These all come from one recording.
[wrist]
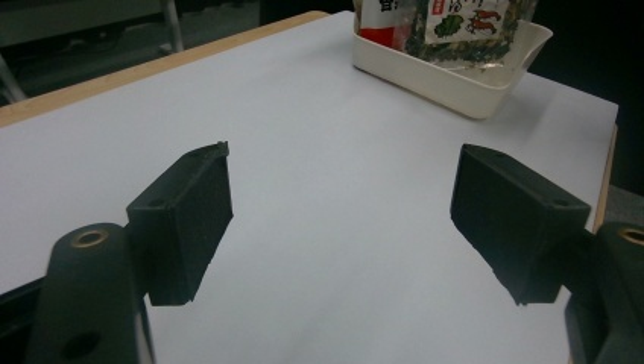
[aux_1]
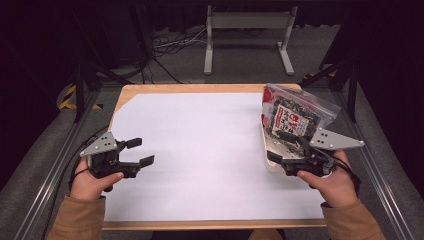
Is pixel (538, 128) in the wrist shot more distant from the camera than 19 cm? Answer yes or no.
yes
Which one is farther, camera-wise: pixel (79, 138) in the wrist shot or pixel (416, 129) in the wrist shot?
pixel (416, 129) in the wrist shot
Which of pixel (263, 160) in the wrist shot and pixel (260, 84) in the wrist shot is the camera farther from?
pixel (260, 84) in the wrist shot
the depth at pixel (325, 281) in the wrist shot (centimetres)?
24.1 cm
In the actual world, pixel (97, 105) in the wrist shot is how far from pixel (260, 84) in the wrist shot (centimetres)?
18.9 cm
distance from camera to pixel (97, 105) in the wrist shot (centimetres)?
36.6 cm
